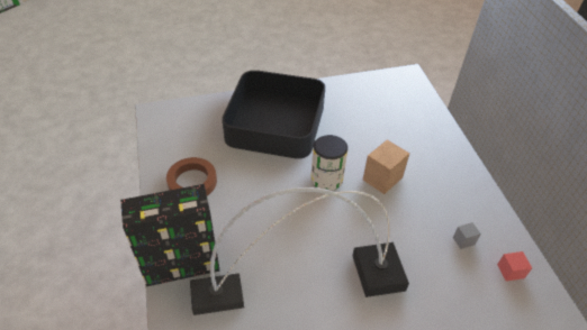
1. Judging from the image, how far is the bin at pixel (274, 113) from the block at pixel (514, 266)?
About 660 mm.
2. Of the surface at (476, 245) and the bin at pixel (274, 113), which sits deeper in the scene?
The bin at pixel (274, 113).
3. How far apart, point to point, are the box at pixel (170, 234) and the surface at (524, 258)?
About 669 mm.
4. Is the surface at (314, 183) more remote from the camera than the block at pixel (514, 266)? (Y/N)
Y.
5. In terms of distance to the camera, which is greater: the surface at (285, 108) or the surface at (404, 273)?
The surface at (285, 108).
